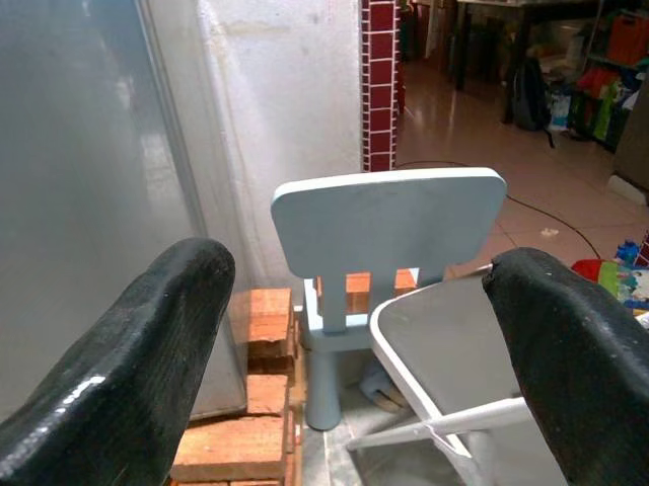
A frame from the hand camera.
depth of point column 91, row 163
About 480 millimeters

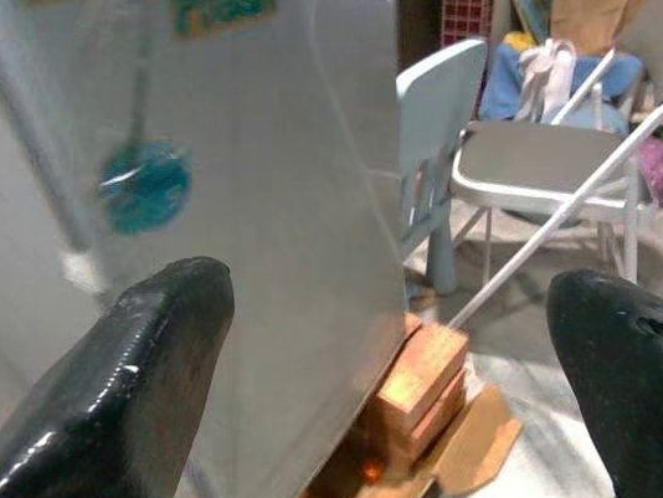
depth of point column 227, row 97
About 412 millimeters

